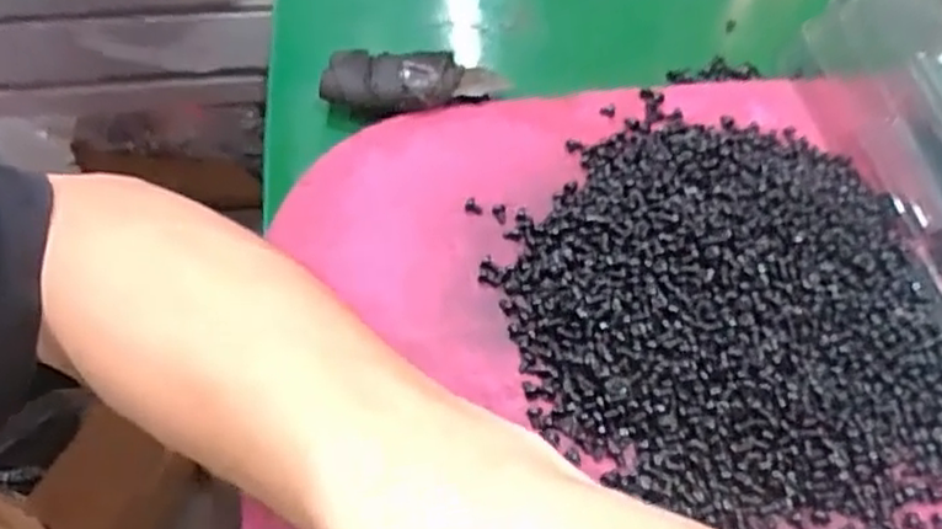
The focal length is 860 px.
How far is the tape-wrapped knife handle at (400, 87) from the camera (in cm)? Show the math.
Endpoints: (319, 83), (459, 85)
True size ~ 5.5 cm
Size in pixels = sqrt((459 - 319)**2 + (85 - 83)**2) = 140 px
Distance from the camera = focal length * true size / size in pixels = 860 * 5.5 / 140 = 33.8 cm
